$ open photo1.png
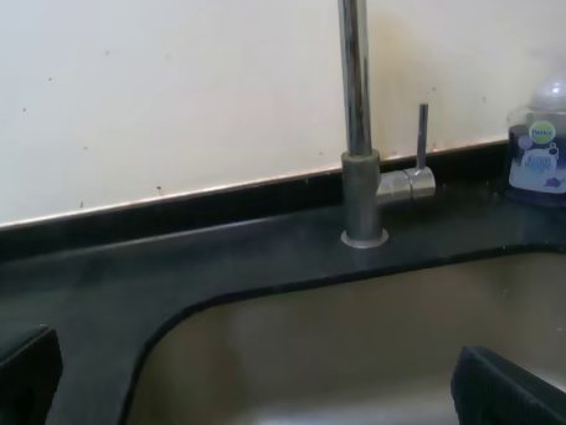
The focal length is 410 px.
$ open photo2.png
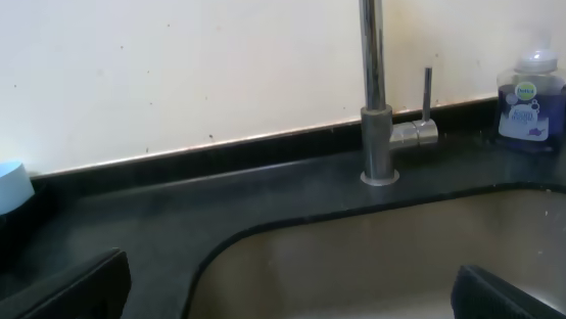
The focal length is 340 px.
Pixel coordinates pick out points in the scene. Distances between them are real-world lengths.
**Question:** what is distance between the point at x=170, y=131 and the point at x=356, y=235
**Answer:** about 302 millimetres

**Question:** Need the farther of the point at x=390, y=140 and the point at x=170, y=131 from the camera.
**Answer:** the point at x=170, y=131

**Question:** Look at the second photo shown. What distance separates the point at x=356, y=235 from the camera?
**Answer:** about 404 millimetres

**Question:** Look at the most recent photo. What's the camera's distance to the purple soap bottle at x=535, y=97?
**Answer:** about 431 millimetres

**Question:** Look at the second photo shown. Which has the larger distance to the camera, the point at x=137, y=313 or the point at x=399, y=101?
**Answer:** the point at x=399, y=101

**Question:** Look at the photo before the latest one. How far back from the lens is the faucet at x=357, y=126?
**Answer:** about 398 millimetres

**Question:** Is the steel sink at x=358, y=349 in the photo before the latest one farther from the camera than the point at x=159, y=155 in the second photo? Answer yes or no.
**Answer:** no

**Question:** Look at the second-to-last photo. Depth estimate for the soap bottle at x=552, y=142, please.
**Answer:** about 460 millimetres

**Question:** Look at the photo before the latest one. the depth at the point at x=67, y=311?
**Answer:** about 397 millimetres

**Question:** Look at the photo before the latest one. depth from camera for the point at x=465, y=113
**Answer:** about 517 millimetres

